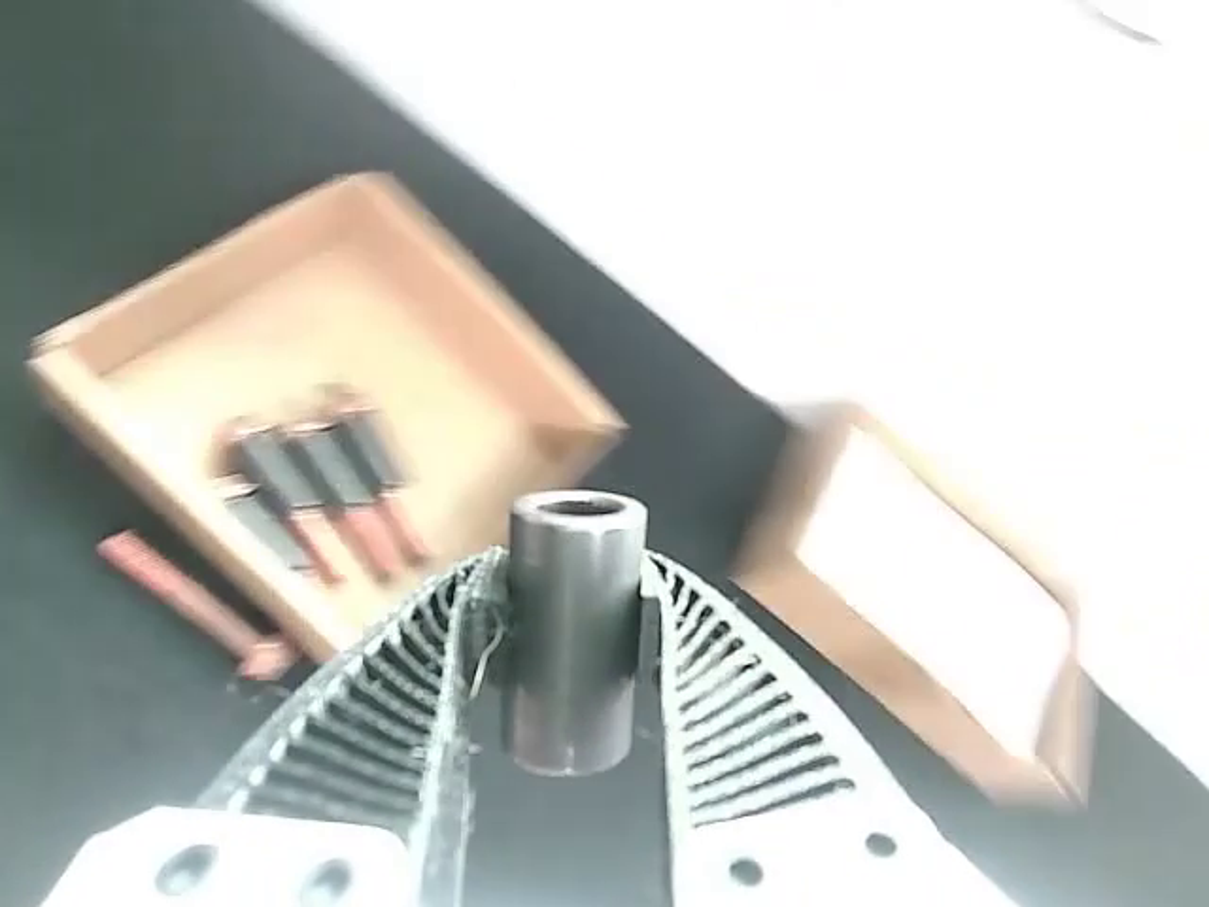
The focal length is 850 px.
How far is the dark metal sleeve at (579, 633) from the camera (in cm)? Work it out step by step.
Real span ~ 2.0 cm
Endpoints: (507, 627), (640, 639)
Span in pixels = sqrt((640 - 507)**2 + (639 - 627)**2) = 134 px
Distance = focal length * real span / span in pixels = 850 * 2.0 / 134 = 12.7 cm
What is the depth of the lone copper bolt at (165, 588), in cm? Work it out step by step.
Real span ~ 8.1 cm
Endpoints: (101, 543), (283, 671)
Span in pixels = sqrt((283 - 101)**2 + (671 - 543)**2) = 223 px
Distance = focal length * real span / span in pixels = 850 * 8.1 / 223 = 30.9 cm
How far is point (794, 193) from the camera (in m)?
0.414
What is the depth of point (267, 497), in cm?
34.9
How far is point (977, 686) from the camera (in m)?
0.464
